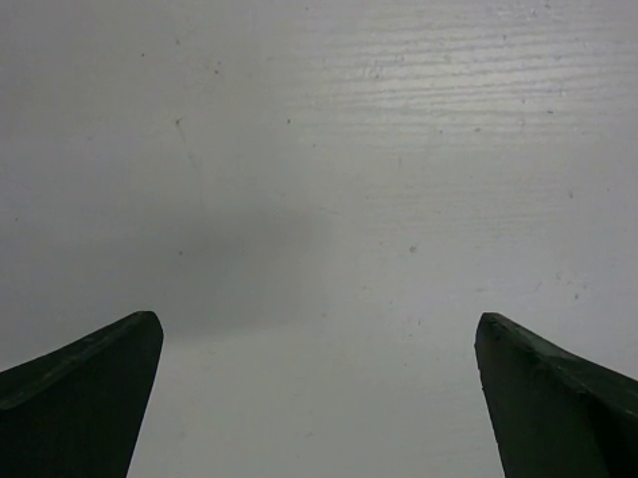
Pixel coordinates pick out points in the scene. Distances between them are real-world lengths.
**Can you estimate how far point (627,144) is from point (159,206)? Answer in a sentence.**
They're about 23.1 centimetres apart.

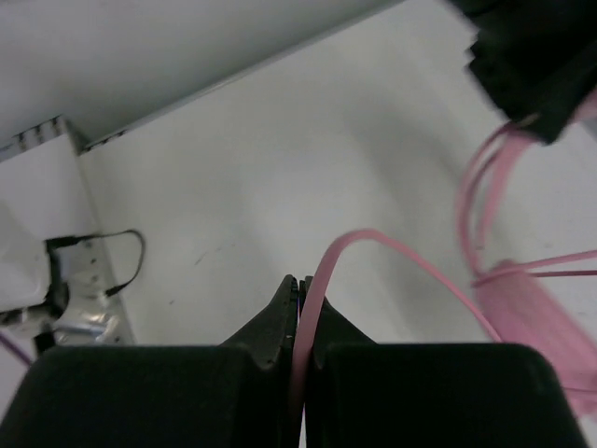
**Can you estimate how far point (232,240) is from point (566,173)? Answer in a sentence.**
They're about 46.9 centimetres apart.

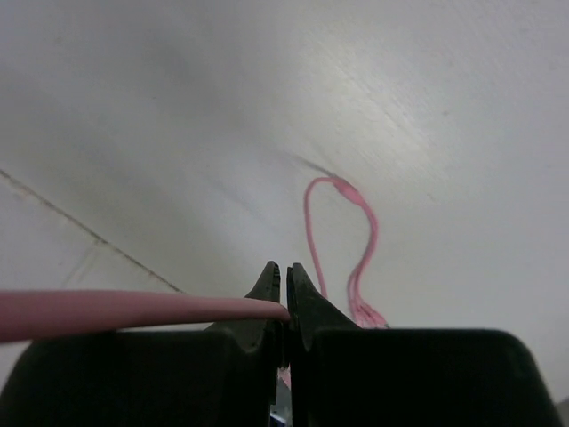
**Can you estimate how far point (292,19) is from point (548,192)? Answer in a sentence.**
They're about 29.6 centimetres apart.

